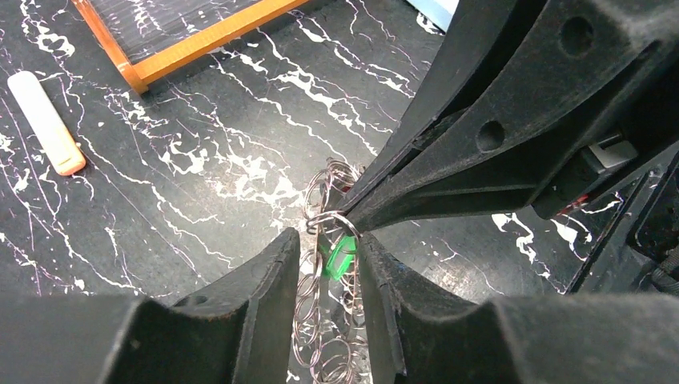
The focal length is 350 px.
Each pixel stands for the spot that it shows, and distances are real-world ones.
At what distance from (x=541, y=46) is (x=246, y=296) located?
8.8 centimetres

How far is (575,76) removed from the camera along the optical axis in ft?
0.24

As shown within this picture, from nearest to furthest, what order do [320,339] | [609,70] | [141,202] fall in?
[609,70]
[320,339]
[141,202]

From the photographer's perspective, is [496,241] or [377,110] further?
[377,110]

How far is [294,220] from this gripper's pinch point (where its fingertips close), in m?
0.16

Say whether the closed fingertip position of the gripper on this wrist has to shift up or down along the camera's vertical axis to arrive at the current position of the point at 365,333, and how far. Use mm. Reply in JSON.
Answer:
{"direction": "down", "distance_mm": 90}

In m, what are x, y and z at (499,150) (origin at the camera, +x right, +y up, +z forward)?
(0.047, 0.013, 0.098)

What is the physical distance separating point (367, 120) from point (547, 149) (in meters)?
0.23

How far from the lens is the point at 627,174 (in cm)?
10.9

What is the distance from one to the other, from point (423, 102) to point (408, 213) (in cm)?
5.0

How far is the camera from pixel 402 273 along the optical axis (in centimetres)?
9.5

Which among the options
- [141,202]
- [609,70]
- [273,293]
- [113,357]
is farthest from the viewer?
[141,202]

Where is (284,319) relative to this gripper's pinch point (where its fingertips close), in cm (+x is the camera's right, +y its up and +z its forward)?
(-1.3, -2.2, -3.9)

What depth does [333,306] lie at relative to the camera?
0.28m

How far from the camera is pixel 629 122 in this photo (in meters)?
0.10

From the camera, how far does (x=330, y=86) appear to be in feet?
1.14

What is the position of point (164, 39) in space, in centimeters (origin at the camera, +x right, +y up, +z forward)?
(-17.2, 15.8, 34.9)

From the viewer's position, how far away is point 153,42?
348mm

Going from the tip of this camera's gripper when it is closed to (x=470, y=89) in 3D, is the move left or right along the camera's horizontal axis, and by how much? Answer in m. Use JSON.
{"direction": "right", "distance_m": 0.044}

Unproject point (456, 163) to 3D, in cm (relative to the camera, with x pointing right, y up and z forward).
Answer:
(3.9, 1.0, 10.9)

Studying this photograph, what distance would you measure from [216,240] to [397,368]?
25.3 cm

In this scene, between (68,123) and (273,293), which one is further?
(68,123)

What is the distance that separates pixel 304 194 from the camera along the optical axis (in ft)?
1.01

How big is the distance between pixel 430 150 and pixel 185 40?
0.30m

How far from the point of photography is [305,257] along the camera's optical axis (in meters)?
0.29

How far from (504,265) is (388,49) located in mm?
242
